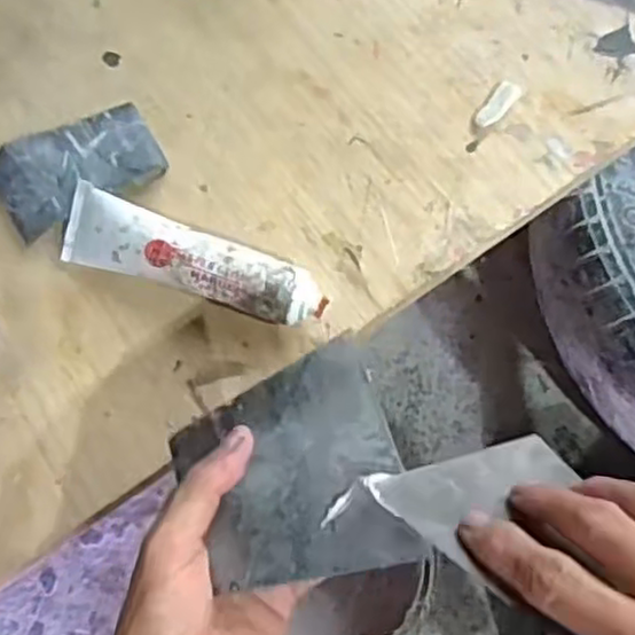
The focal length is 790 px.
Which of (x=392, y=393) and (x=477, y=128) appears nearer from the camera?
(x=477, y=128)

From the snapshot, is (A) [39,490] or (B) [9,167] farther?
(B) [9,167]

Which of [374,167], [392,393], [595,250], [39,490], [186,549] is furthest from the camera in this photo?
[392,393]

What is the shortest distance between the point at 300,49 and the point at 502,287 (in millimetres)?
422

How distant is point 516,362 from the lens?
853 mm

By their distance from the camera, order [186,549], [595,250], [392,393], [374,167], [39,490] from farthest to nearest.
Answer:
[392,393] > [595,250] > [374,167] > [39,490] > [186,549]

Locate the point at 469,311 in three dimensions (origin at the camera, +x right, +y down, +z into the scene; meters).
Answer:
(0.170, -0.007, 0.876)

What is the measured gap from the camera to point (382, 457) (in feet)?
1.15

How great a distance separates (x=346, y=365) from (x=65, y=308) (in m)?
0.22

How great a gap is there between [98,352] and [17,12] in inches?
11.14

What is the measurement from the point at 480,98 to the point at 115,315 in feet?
0.93

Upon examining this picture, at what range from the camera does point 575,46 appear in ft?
1.77

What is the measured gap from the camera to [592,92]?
52.7cm

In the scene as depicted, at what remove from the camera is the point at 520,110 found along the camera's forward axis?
525mm

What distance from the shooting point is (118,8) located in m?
0.59

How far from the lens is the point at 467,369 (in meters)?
0.86

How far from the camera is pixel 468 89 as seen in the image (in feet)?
1.75

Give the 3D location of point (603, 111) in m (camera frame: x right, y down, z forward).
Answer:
(0.195, -0.140, 0.522)

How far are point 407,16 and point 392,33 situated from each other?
0.062 feet

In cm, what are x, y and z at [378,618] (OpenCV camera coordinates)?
(5.3, 25.6, 69.1)

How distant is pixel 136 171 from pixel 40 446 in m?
0.18

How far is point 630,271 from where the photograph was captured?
0.64 m

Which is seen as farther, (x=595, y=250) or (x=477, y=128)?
(x=595, y=250)
